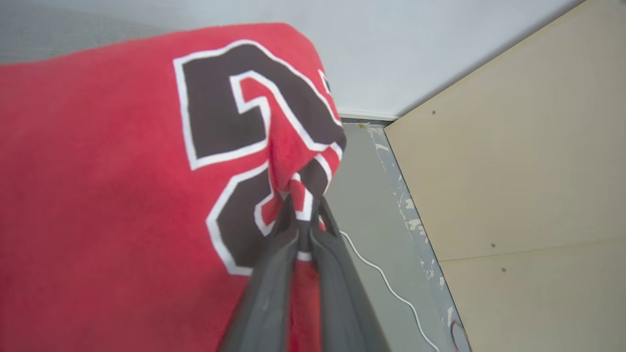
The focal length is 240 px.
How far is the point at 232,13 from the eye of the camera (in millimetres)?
358

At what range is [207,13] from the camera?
34.7 centimetres
